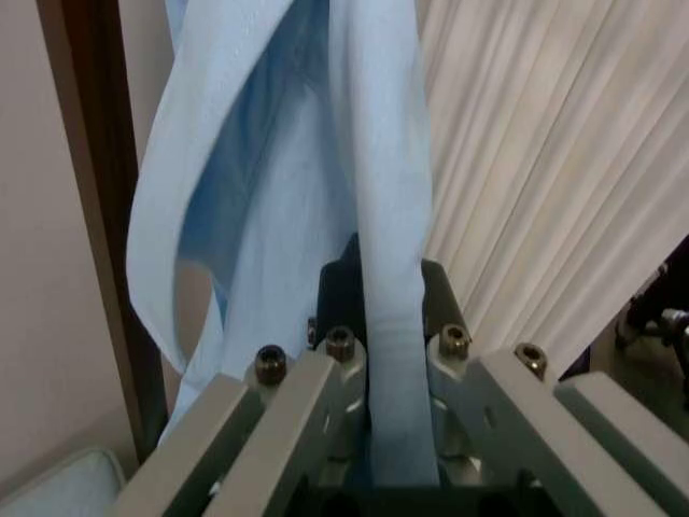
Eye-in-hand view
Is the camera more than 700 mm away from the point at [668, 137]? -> No
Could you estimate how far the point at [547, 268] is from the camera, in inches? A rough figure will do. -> Approx. 17 in
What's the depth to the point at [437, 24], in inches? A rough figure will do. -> Approx. 16 in
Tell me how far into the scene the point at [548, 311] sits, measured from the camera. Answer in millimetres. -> Approx. 448 mm
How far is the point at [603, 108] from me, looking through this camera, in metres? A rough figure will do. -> Approx. 0.36 m
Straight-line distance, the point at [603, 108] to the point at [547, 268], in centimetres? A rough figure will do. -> Approx. 15 cm
